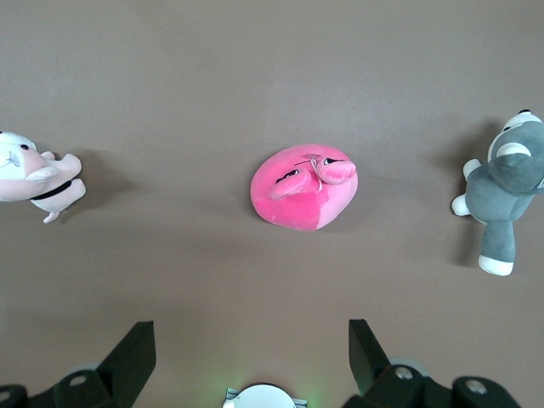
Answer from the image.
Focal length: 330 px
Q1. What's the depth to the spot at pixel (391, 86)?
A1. 0.619 m

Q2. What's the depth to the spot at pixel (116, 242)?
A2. 0.696 m

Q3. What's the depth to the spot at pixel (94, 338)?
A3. 0.737 m

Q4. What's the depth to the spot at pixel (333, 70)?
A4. 0.619 m

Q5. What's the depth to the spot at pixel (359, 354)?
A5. 0.131 m

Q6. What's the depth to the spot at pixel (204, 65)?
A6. 0.627 m

